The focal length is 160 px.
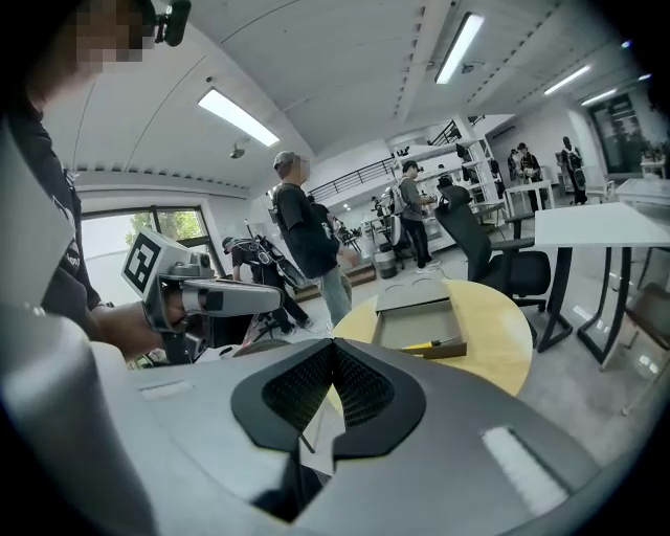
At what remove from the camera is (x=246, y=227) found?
2648mm

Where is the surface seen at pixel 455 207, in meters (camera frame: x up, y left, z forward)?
(0.392, -0.863, 0.942)

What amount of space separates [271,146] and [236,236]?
5.506 ft

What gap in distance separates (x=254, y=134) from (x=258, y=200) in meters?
2.778

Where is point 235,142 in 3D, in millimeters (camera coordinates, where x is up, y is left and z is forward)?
(1777, 1491, 1780)

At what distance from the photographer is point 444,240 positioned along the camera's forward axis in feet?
9.130

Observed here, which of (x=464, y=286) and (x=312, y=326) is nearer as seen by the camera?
(x=464, y=286)

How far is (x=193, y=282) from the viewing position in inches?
5.01

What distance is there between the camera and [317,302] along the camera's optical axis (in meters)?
2.867

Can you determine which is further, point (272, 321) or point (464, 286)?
point (272, 321)

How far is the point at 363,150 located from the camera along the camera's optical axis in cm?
666.9

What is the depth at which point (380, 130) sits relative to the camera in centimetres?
269.1

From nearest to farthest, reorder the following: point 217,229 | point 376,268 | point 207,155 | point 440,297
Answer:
point 440,297, point 207,155, point 217,229, point 376,268

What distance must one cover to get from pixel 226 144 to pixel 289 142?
41.48 inches

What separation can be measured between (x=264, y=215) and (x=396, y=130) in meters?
3.852

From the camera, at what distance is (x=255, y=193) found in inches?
137.13

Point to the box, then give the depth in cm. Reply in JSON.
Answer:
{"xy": [416, 322], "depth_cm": 41.3}

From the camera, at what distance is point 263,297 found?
15.1cm
